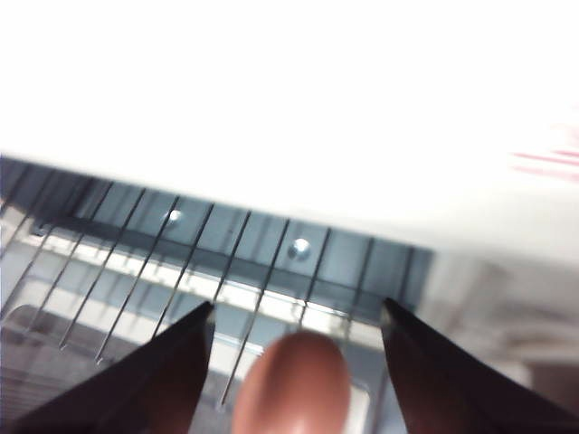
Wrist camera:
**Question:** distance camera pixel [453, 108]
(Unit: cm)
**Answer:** I'd estimate 8.2 centimetres.

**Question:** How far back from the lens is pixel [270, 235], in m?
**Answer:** It's roughly 0.283 metres from the lens.

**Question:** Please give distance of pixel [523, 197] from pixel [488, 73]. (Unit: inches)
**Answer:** Close to 1.2 inches.

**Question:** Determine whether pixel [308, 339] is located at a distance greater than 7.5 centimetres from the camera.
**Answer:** Yes.

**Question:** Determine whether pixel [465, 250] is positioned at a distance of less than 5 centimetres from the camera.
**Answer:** No.

